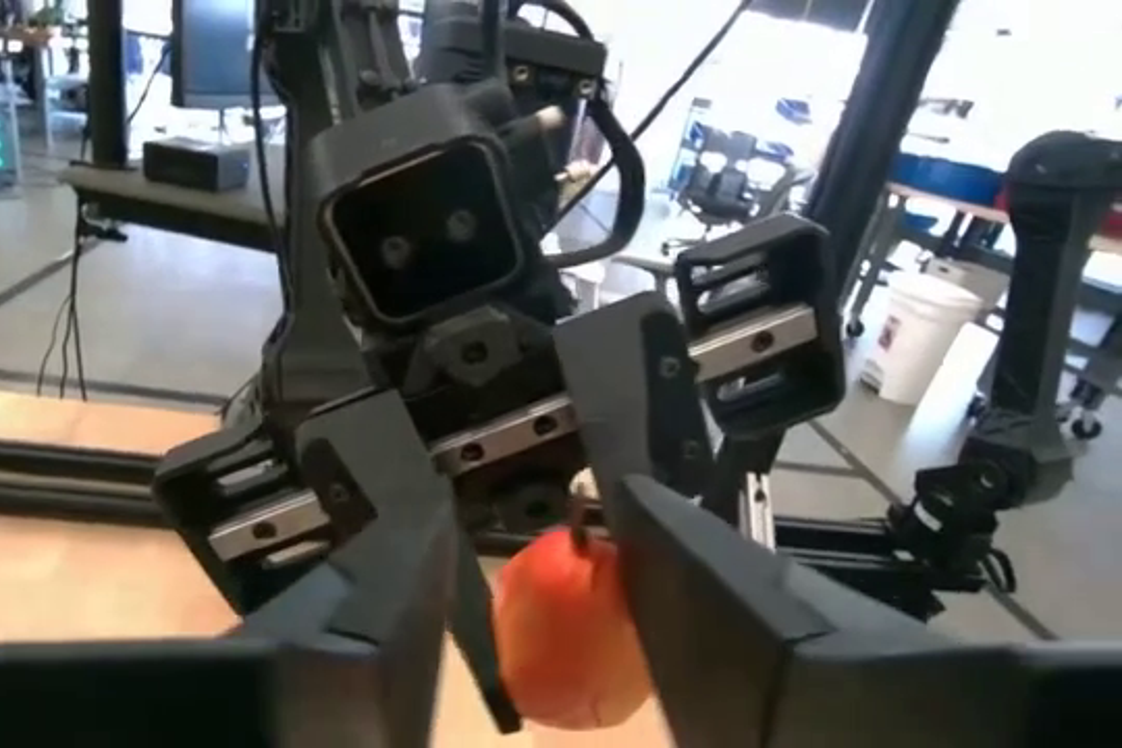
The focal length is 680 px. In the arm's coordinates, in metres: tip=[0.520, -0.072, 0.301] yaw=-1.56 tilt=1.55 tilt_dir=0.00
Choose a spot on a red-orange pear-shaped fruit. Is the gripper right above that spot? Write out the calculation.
Red-orange pear-shaped fruit: at (566, 632)
Going straight down, the gripper lands at: (518, 543)
Error right in the picture ≈ 0.007 m
Error up in the picture ≈ -0.014 m
Picture right, in the arm's axes = (cos(yaw), sin(yaw)) = (cos(-1.56), sin(-1.56)) = (0.011, -1.000)
Picture up, in the arm's axes = (-sin(yaw), cos(yaw)) = (1.000, 0.011)
Move = error right × picture right + error up × picture up = 0.007 × (0.011, -1.000) + (-0.014) × (1.000, 0.011) = (-0.014, -0.007) m
New position = tip + move = (0.520, -0.072) + (-0.014, -0.007) = (0.506, -0.079) m
Length of the move = √((-0.014)² + (-0.007)²) = 0.016 m
Lined up (within 0.02 m)? 0.016 < 0.02, so yes
